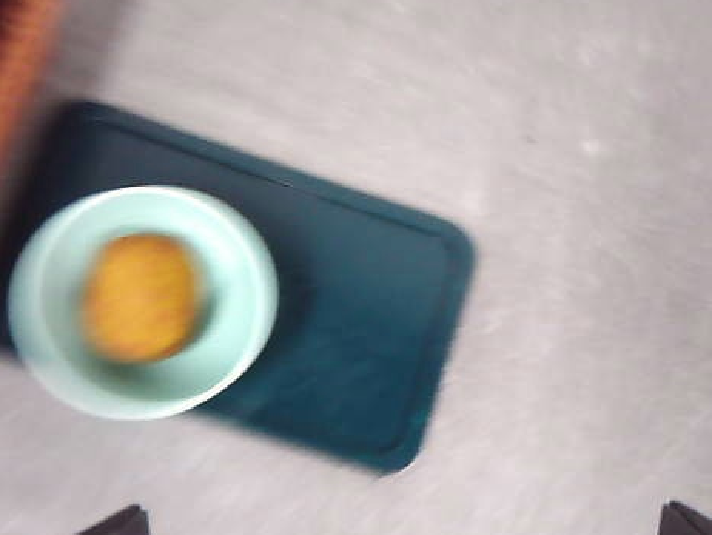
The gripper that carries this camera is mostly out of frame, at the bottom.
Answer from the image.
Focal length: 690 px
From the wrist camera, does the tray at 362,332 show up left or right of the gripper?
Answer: Left.
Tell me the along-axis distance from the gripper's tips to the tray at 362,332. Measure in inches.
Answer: 11.4 in.
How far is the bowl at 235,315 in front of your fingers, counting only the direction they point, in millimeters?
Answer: 259 mm.
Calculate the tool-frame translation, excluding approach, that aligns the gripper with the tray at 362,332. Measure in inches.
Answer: Left 1.0 in, down 2.5 in.
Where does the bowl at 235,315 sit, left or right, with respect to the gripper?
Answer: Left.
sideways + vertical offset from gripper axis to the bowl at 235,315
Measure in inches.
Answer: Left 3.6 in, down 1.7 in.
